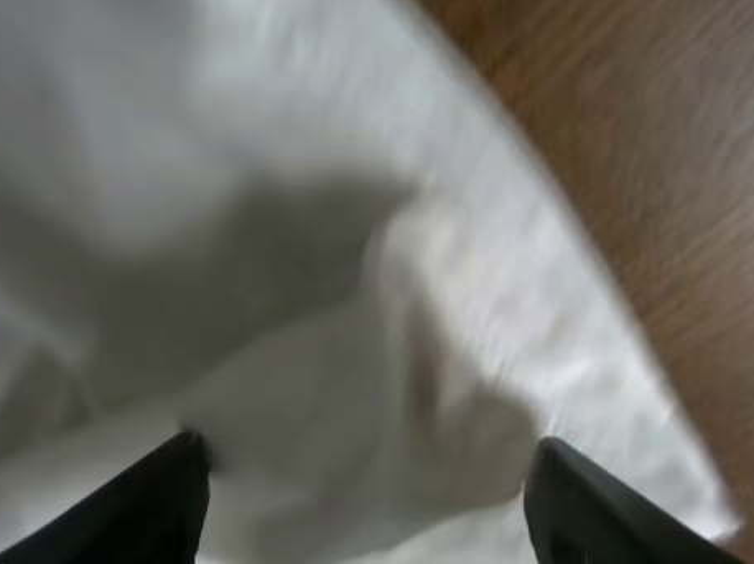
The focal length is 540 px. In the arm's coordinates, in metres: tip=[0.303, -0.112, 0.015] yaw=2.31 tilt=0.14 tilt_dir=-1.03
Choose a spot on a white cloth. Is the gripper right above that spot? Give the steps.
White cloth: pixel (142, 143)
Going straight down, the gripper lands at: (376, 405)
Error right in the image ≈ -0.046 m
Error up in the image ≈ 0.051 m
Image right, in the arm's axes = (cos(yaw), sin(yaw)) = (cos(2.31), sin(2.31)) = (-0.674, 0.739)
Image up, in the arm's axes = (-sin(yaw), cos(yaw)) = (-0.739, -0.674)
Move = error right * image right + error up * image up = -0.046 * (-0.674, 0.739) + 0.051 * (-0.739, -0.674) = (-0.007, -0.068) m
Target = tip + move = (0.303, -0.112) + (-0.007, -0.068) = (0.296, -0.180) m
Distance to move = sqrt((-0.007)^2 + (-0.068)^2) = 0.068 m
Lined up (within 0.02 m)? 0.068 >= 0.02, so no
